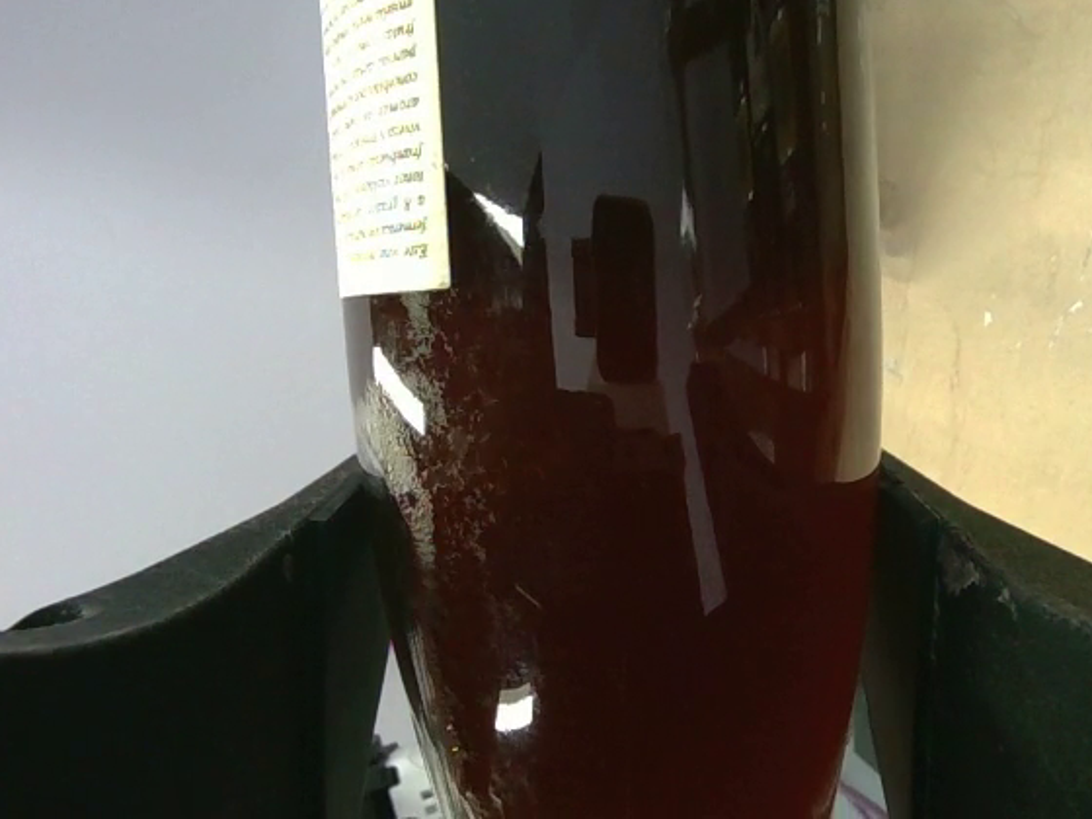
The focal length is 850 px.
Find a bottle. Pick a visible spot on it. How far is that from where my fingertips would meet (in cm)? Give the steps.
Where the fingertips would meet: pixel (622, 451), depth ~ 15.0 cm
Bottle: pixel (595, 67), depth ~ 9.1 cm
Ahead = object depth - fingertip depth = 9.1 - 15.0 = -5.9 cm
Right of the fingertips ~ -0.2 cm
Down from the fingertips ~ -4.7 cm
Total distance = sqrt(ahead**2 + right**2 + down**2) = sqrt((-5.9)**2 + (-0.2)**2 + (-4.7)**2) = 7.5 cm
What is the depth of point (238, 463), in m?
0.730
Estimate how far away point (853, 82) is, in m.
0.105
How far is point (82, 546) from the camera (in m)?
0.688
